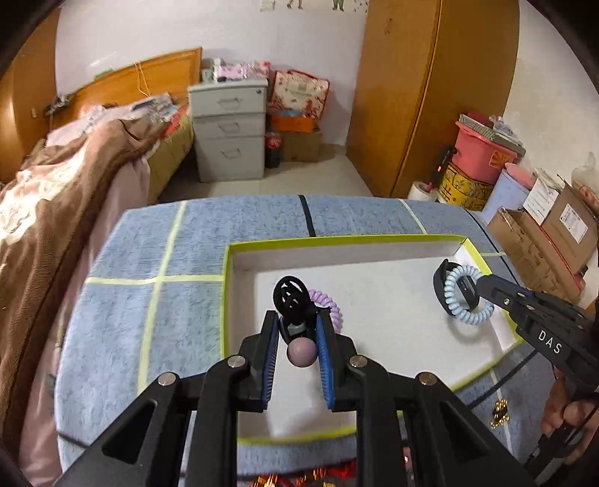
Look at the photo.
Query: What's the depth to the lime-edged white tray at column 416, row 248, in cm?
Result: 22.5 centimetres
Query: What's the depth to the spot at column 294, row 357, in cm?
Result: 10.5 centimetres
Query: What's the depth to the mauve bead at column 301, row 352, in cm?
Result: 10.5 centimetres
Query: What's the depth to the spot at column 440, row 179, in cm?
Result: 90.0 centimetres
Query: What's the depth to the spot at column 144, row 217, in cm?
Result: 24.5 centimetres
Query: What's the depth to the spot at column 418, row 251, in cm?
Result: 22.8 centimetres
